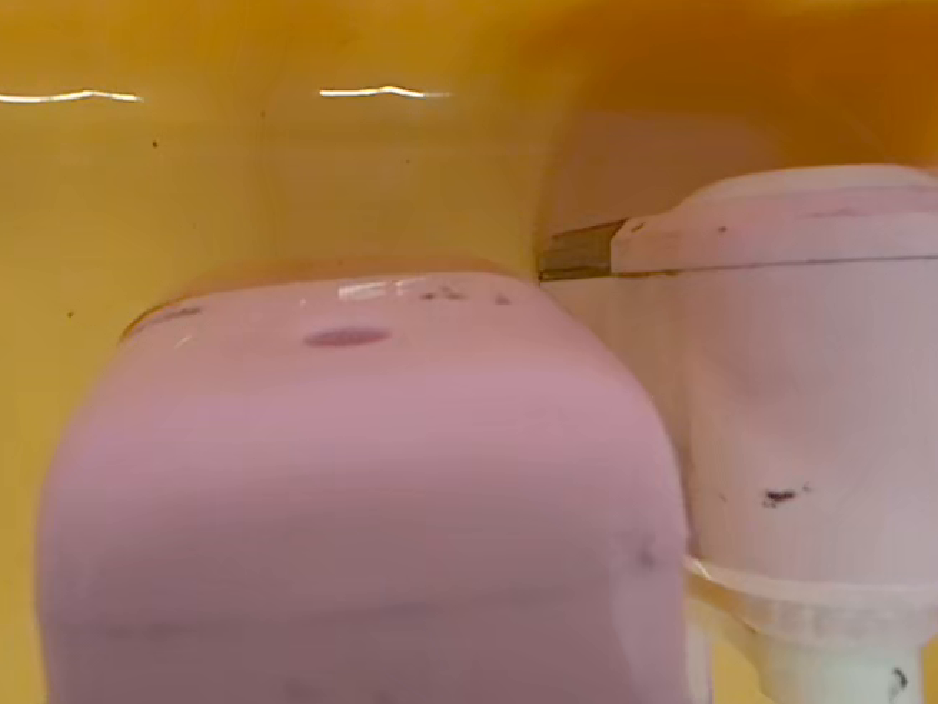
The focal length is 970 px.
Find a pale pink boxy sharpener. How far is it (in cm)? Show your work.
Location: (366, 505)
Edge pixels: (49, 690), (683, 687)
Apparent size = sqrt((683 - 49)**2 + (690 - 687)**2) = 634 px
Physical size ~ 5.0 cm
Depth = focal length * physical size / apparent size = 970 * 5.0 / 634 = 7.6 cm
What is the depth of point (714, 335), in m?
0.158
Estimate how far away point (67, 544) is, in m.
0.072
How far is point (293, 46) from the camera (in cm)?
20.8
